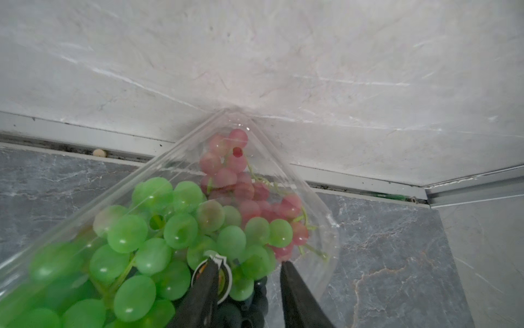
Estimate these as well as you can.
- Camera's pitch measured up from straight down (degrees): 31
